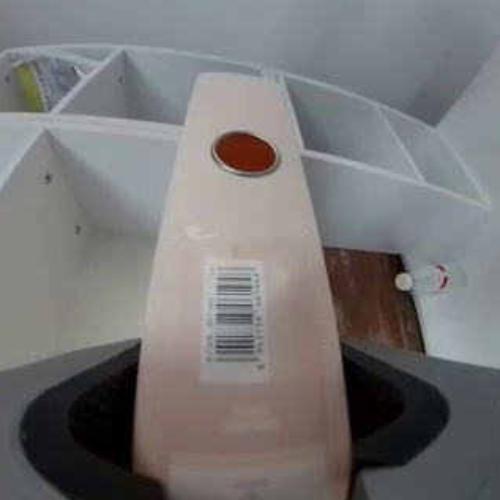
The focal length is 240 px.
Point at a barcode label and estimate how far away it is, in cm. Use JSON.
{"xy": [232, 284], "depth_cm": 9.5}
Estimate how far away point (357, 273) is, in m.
0.523
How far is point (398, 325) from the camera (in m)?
0.461
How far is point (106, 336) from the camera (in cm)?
32.5
